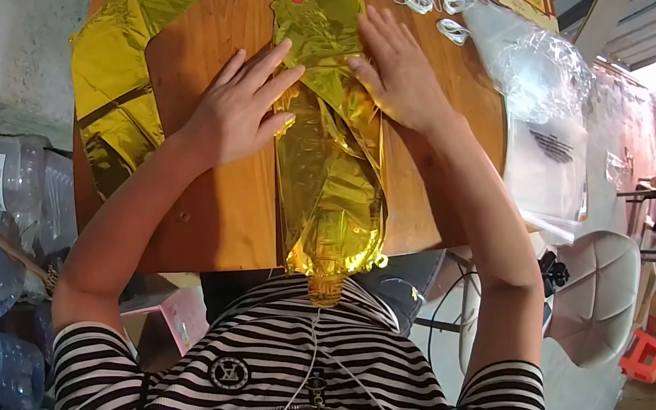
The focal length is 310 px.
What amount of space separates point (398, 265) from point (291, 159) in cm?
32.4

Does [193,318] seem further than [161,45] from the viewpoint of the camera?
Yes

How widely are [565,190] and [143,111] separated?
635 mm

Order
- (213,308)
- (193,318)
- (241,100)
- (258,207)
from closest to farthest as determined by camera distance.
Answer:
(241,100)
(258,207)
(213,308)
(193,318)

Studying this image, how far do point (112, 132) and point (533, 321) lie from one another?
0.551m

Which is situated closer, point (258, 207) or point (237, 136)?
point (237, 136)

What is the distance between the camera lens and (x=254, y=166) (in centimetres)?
34.0

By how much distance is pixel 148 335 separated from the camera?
92.4 cm

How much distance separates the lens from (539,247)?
74.6 cm

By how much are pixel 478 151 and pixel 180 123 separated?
34.3cm

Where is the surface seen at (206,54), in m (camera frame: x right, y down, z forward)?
(-0.148, -0.190, 0.327)

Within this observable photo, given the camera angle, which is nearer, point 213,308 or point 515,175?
point 515,175

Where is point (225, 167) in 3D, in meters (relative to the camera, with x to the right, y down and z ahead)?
(-0.118, -0.043, 0.338)

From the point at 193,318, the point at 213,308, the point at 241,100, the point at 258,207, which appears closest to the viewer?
the point at 241,100

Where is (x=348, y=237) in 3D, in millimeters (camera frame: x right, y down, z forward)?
(24, 38, 354)

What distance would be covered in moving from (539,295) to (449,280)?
90.2 cm

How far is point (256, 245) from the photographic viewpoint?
343 millimetres

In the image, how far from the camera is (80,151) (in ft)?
1.007

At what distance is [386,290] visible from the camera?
1.806 feet

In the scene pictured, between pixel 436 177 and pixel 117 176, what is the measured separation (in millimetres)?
405

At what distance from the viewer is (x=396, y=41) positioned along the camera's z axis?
31.4cm

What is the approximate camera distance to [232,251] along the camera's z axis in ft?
1.112

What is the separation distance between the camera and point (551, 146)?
384 mm
